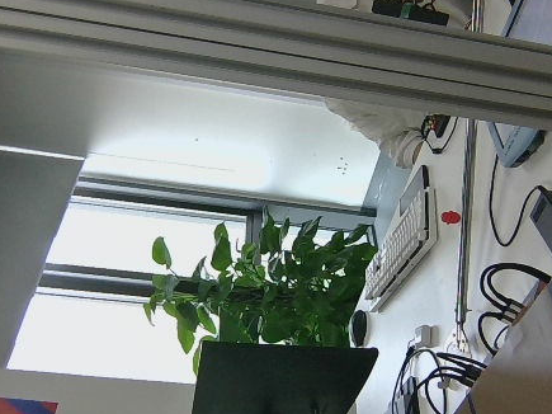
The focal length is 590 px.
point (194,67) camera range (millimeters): 447
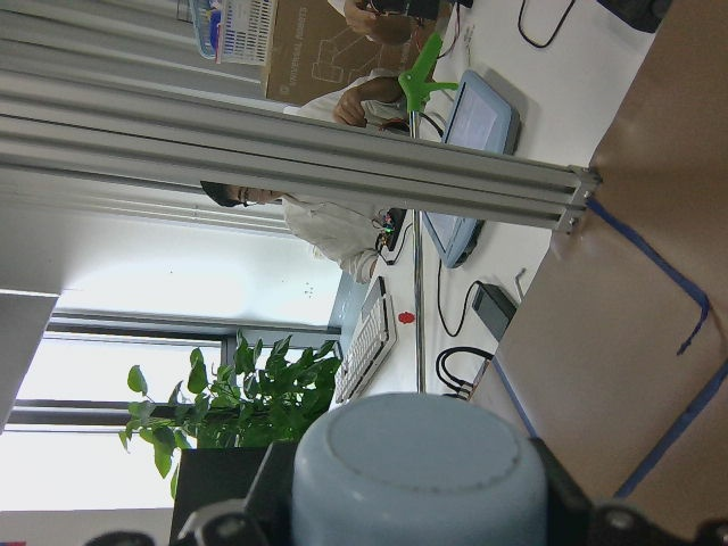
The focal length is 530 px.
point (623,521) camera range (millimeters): 105
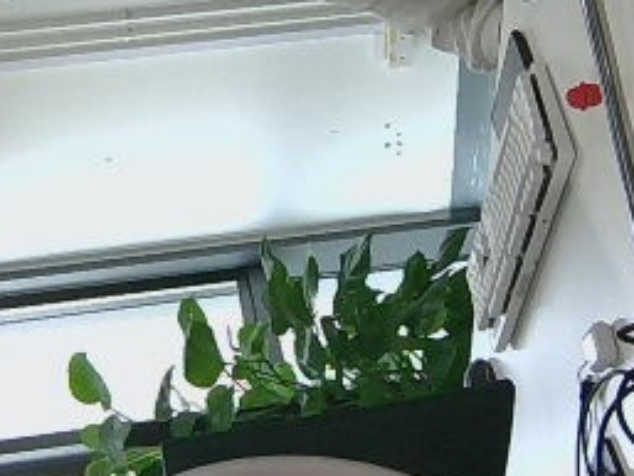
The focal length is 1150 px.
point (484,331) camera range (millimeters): 1590
